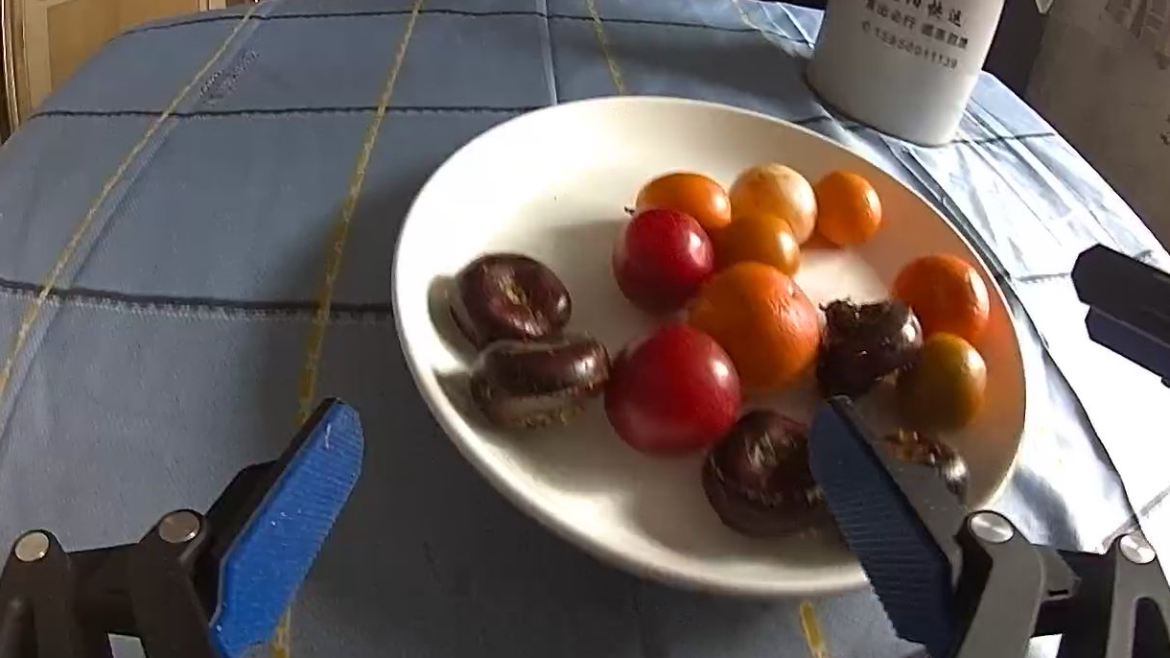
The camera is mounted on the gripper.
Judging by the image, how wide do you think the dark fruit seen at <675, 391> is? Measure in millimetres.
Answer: Approximately 39 mm
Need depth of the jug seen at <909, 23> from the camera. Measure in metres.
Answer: Approximately 0.351 m
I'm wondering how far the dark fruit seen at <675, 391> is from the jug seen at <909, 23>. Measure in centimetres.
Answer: Approximately 34.3 cm
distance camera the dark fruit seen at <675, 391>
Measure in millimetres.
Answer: Approximately 161 mm
